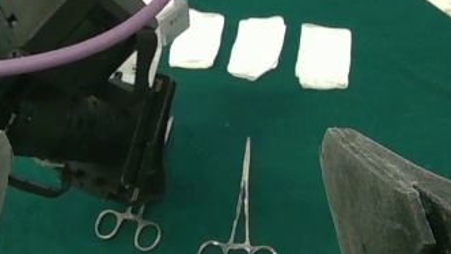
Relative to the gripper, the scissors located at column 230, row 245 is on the right.
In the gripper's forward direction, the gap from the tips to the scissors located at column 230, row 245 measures 8.9 cm.
